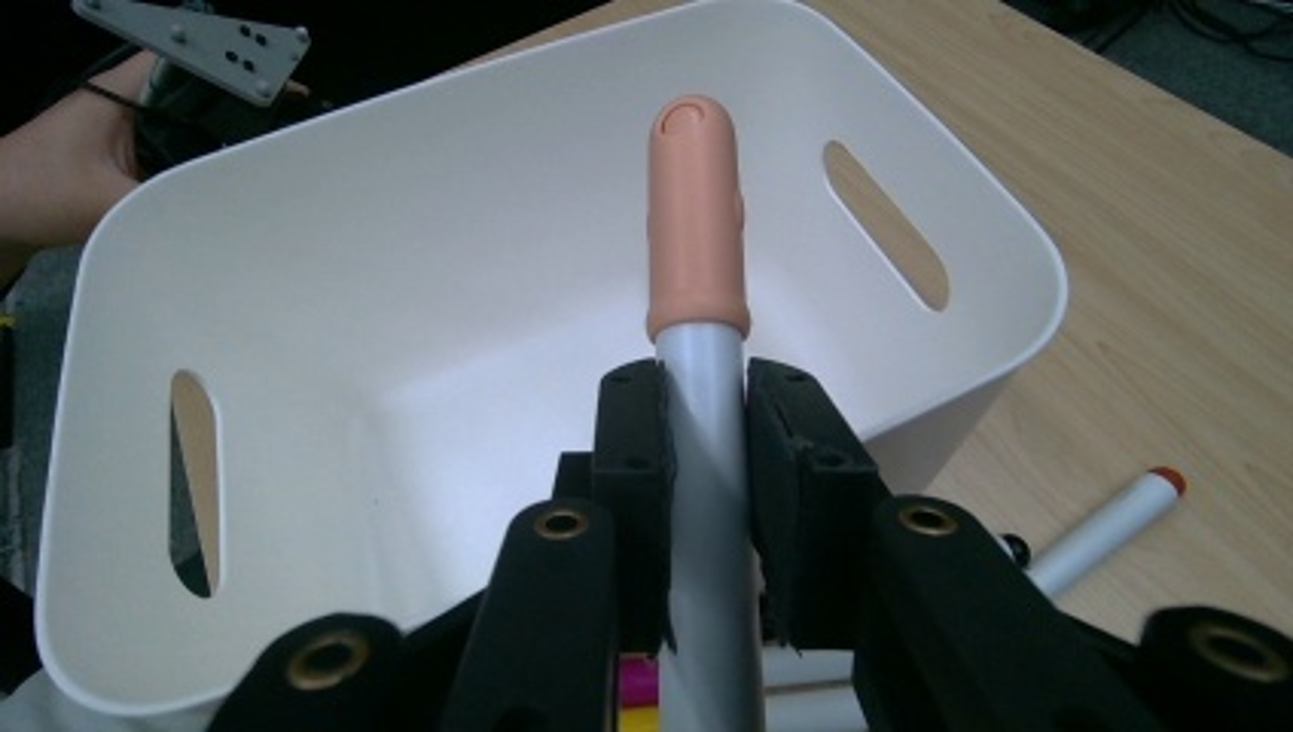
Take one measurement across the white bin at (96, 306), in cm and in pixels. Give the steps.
Real span ≈ 26.0 cm
Edge pixels: (46, 494), (989, 170)
Span in the image = √((989 - 46)² + (494 - 170)²) = 997 px
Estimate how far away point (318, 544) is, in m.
0.27
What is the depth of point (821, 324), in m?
0.31
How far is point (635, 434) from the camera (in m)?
0.08
